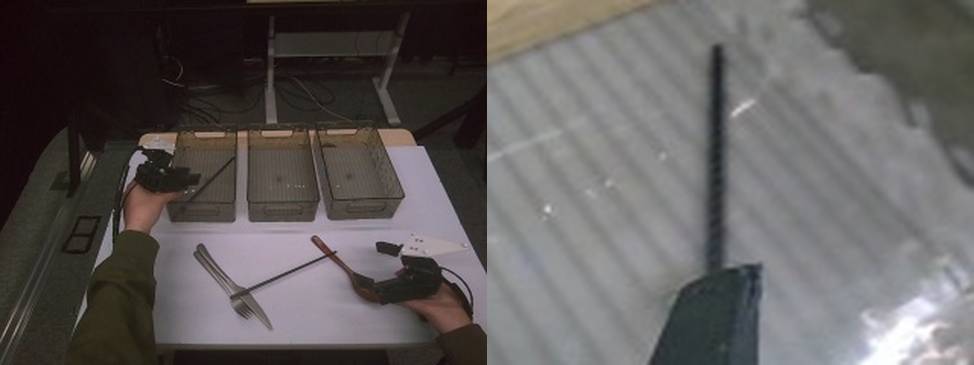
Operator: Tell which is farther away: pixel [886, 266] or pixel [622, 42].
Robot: pixel [622, 42]
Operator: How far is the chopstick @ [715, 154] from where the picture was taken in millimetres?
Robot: 261
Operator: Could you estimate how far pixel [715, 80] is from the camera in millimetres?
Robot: 280
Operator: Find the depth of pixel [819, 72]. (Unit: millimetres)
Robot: 258
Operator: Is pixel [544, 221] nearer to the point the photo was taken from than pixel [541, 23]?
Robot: yep
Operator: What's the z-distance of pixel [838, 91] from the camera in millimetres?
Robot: 253
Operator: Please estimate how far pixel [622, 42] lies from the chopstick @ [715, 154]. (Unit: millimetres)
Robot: 60
